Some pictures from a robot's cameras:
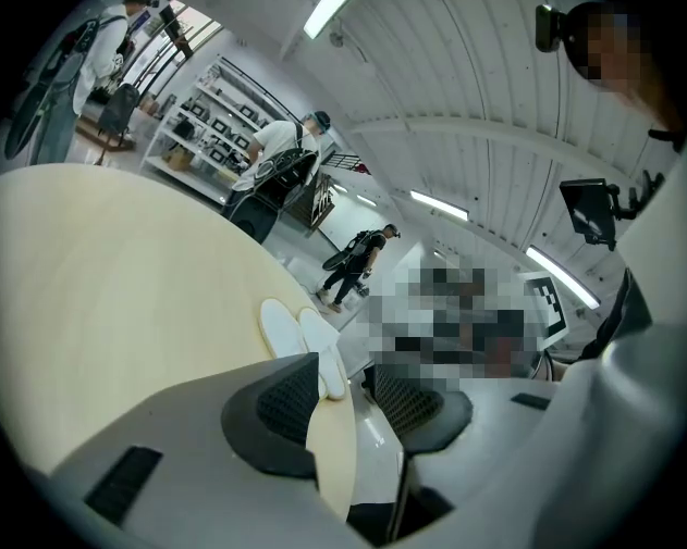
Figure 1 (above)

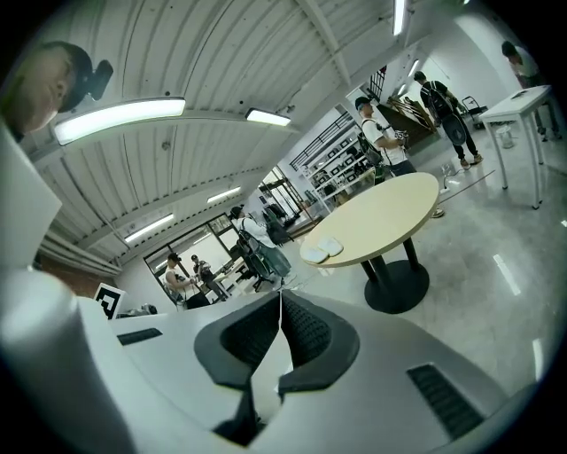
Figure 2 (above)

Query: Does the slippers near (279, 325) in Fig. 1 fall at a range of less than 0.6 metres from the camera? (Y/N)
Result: Y.
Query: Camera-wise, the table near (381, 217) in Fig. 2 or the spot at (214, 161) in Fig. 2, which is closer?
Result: table near (381, 217) in Fig. 2
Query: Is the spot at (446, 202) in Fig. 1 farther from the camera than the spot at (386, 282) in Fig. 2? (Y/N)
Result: Y.
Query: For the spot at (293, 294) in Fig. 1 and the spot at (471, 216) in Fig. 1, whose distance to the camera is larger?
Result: spot at (471, 216) in Fig. 1
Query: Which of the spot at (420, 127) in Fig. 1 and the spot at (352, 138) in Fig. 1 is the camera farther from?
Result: spot at (352, 138) in Fig. 1
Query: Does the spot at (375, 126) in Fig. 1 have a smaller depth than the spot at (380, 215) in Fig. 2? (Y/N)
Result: N.
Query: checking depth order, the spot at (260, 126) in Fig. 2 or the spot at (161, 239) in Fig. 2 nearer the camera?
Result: spot at (260, 126) in Fig. 2
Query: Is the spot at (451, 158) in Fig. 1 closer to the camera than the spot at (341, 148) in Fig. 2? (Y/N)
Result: Y.
